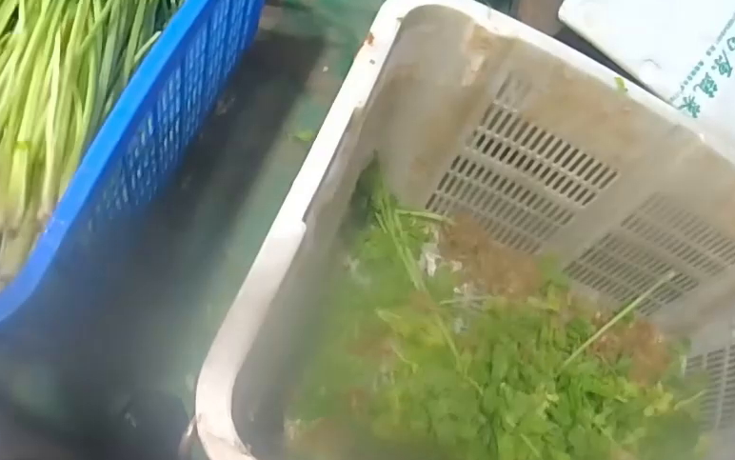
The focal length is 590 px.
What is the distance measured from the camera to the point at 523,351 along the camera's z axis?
0.772 m

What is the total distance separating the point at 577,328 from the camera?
2.556ft

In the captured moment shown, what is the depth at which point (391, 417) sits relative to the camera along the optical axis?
667 millimetres

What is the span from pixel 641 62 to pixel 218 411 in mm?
695

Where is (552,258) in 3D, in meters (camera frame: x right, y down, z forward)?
(0.265, 0.039, 0.808)

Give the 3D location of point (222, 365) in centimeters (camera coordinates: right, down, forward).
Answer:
(-9.1, 8.6, 35.6)

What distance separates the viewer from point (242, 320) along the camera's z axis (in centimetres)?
36.8

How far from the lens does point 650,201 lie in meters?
0.661

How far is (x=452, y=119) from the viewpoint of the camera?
662 mm

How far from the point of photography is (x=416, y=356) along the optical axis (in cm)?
72.1

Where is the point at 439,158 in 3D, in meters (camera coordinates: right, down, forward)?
(0.090, -0.089, 0.730)

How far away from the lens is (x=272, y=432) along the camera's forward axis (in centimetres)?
65.9

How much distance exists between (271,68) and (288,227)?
1.877ft

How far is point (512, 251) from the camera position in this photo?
79.9 cm

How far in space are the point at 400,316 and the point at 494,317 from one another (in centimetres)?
12.6
